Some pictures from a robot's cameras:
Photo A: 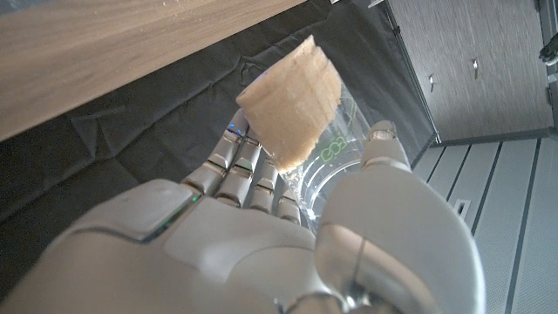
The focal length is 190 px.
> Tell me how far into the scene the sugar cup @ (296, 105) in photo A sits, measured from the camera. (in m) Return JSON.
{"result_m": 0.097}
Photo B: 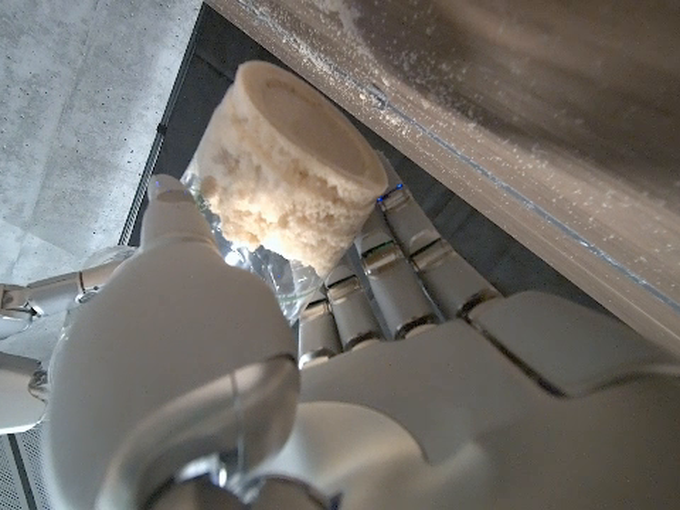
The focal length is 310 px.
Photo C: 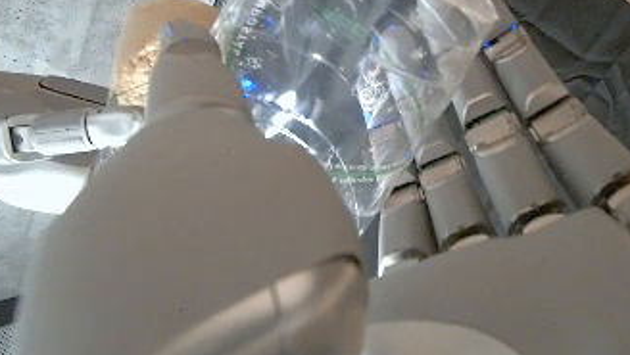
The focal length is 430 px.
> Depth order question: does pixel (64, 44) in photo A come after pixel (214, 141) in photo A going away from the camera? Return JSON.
{"result": false}
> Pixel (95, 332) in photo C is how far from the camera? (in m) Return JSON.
{"result_m": 0.052}
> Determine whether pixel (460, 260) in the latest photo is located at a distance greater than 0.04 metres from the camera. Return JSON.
{"result": true}
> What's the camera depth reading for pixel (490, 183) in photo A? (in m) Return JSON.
{"result_m": 1.669}
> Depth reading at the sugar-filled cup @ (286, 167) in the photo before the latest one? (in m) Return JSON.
{"result_m": 0.094}
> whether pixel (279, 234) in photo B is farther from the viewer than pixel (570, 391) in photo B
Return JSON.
{"result": true}
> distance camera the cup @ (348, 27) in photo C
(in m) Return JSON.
{"result_m": 0.096}
